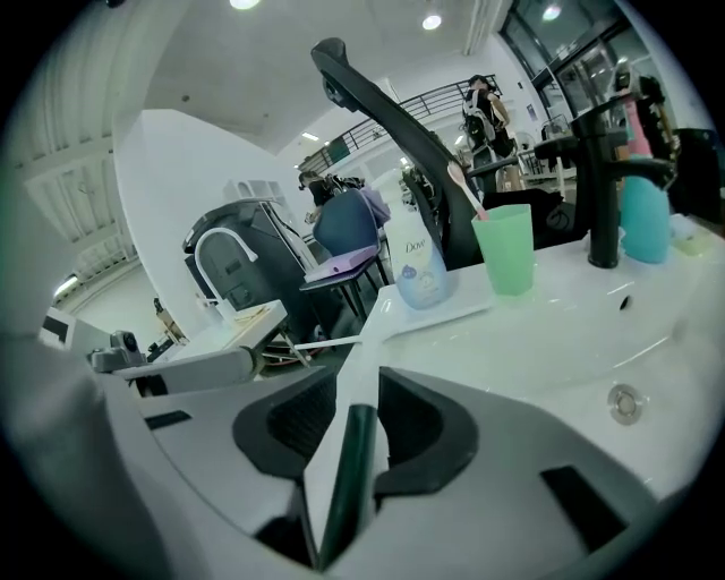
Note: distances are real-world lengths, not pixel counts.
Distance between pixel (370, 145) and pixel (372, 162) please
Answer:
About 0.553 m apart.
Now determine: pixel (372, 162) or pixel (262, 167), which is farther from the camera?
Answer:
That would be pixel (372, 162).
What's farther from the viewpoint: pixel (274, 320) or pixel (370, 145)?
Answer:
pixel (370, 145)
